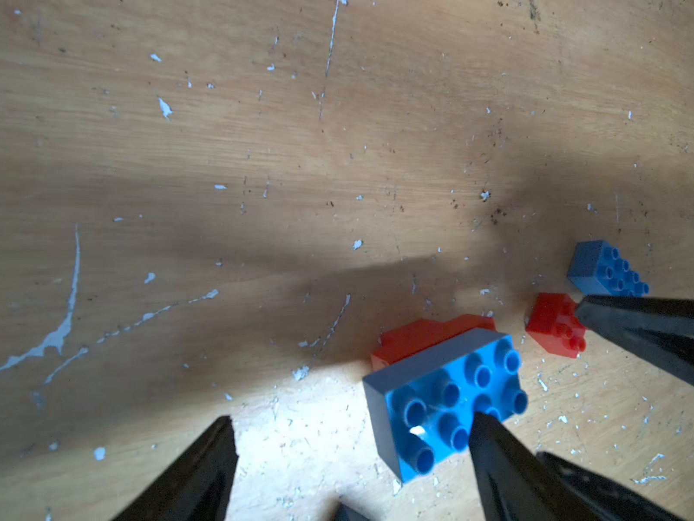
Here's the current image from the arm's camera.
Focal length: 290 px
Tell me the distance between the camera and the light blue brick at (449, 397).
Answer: The light blue brick at (449, 397) sits about 111 mm away.
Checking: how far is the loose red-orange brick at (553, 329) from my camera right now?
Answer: Somewhere near 196 mm.
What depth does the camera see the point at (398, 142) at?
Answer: About 176 mm.
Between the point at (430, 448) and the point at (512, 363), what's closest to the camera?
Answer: Looks like the point at (430, 448).
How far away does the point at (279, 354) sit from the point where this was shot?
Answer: I'd say 145 mm.
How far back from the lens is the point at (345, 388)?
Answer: Estimated at 158 mm.
